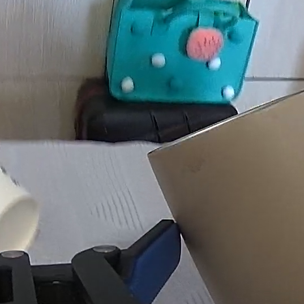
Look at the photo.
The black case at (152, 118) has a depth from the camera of 85.9 cm.
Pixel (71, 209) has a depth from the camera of 31.5 cm.
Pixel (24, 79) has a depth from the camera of 94.1 cm.
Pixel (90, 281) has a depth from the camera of 9.2 cm.
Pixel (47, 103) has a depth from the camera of 98.9 cm.
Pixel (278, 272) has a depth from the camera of 12.3 cm.
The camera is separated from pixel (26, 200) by 25.2 cm.
